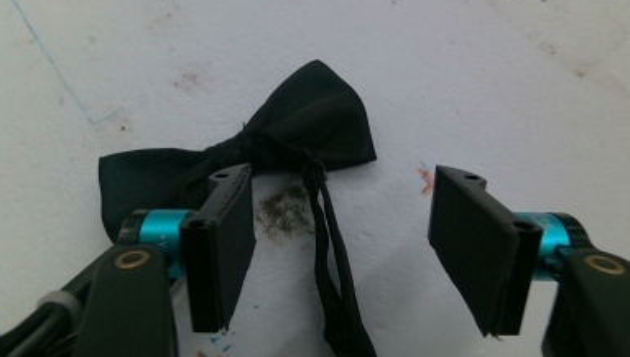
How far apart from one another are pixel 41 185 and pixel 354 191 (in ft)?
0.40

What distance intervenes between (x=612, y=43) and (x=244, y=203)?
0.19m

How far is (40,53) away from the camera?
15.9 centimetres

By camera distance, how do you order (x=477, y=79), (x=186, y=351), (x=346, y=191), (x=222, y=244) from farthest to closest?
1. (x=477, y=79)
2. (x=346, y=191)
3. (x=186, y=351)
4. (x=222, y=244)

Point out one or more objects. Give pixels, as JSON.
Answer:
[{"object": "black bow tie", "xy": [288, 139]}]

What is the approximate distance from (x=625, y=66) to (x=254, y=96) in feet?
0.55

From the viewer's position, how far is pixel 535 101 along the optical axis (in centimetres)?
15.5

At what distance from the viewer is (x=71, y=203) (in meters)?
0.13

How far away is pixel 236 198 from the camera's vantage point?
0.08 meters

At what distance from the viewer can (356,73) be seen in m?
0.16

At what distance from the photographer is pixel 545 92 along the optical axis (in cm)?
15.7

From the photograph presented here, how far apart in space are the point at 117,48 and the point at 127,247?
0.13 meters

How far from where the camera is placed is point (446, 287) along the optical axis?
0.410ft

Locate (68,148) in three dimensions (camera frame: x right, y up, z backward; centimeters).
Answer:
(-9.9, 1.2, -14.1)

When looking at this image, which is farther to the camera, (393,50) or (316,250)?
(393,50)

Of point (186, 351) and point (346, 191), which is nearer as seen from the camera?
point (186, 351)

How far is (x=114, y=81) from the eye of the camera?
6.05 inches

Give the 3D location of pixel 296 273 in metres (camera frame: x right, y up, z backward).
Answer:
(-0.006, -0.033, -0.125)
